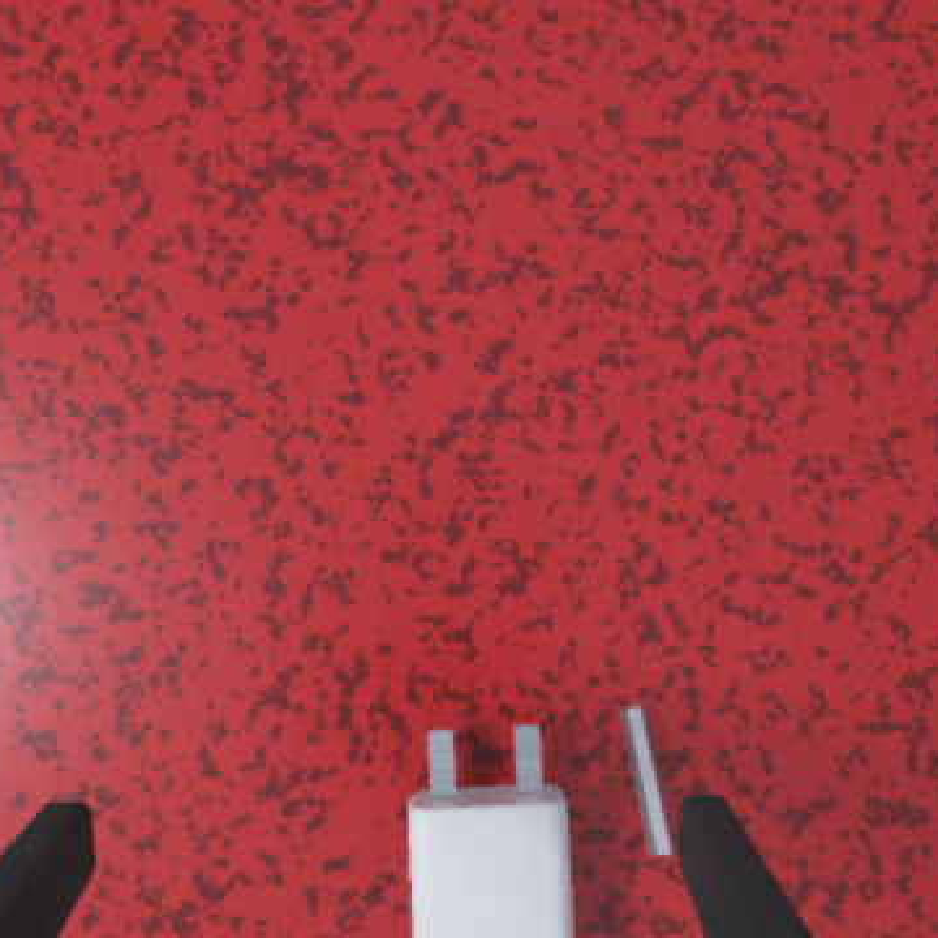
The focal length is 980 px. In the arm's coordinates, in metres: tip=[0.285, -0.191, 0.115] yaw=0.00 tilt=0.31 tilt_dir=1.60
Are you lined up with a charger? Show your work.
Charger: pixel (491, 850)
Where the gripper would land: (417, 725)
Gap right in the picture ≈ 0.019 m
Gap up in the picture ≈ -0.026 m
Picture right, in the arm's axes = (cos(yaw), sin(yaw)) = (cos(0.00), sin(0.00)) = (1.000, 0.000)
Picture up, in the arm's axes = (-sin(yaw), cos(yaw)) = (0.000, 1.000)
Move = gap right * picture right + gap up * picture up = 0.019 * (1.000, 0.000) + (-0.026) * (0.000, 1.000) = (0.019, -0.026) m
New position = tip + move = (0.285, -0.191) + (0.019, -0.026) = (0.304, -0.217) m
Distance to move = sqrt(0.019^2 + (-0.026)^2) = 0.032 m
Lined up (within 0.02 m)? 0.032 >= 0.02, so no
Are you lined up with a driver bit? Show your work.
Driver bit: pixel (647, 780)
Where the gripper would land: (417, 725)
Gap right in the picture ≈ 0.061 m
Gap up in the picture ≈ -0.013 m
Picture right, in the arm's axes = (cos(yaw), sin(yaw)) = (cos(0.00), sin(0.00)) = (1.000, 0.000)
Picture up, in the arm's axes = (-sin(yaw), cos(yaw)) = (0.000, 1.000)
Move = gap right * picture right + gap up * picture up = 0.061 * (1.000, 0.000) + (-0.013) * (0.000, 1.000) = (0.061, -0.013) m
New position = tip + move = (0.285, -0.191) + (0.061, -0.013) = (0.346, -0.204) m
Distance to move = sqrt(0.061^2 + (-0.013)^2) = 0.062 m
Lined up (within 0.02 m)? 0.062 >= 0.02, so no
